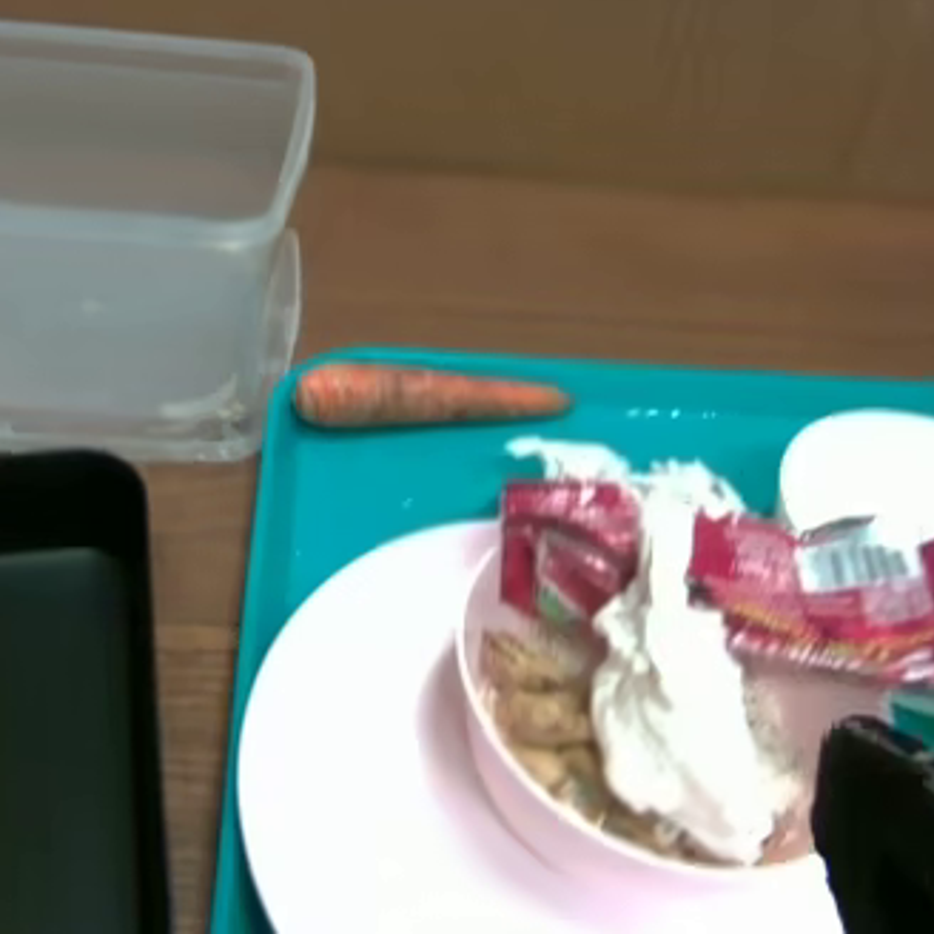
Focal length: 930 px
Input: A bar sliding in from the right side of the image would reach which one last, the red wrapper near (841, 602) or the orange carrot?
(A) the orange carrot
(B) the red wrapper
Output: (A)
Input: If you walked around to the far side and faced the camera, would the orange carrot be on your left or right relative to the red wrapper?
(A) right
(B) left
Output: (A)
Input: If the gripper ignored the item closer to the image's bottom edge, which of the red wrapper or the orange carrot would it pick?
(A) the orange carrot
(B) the red wrapper
Output: (A)
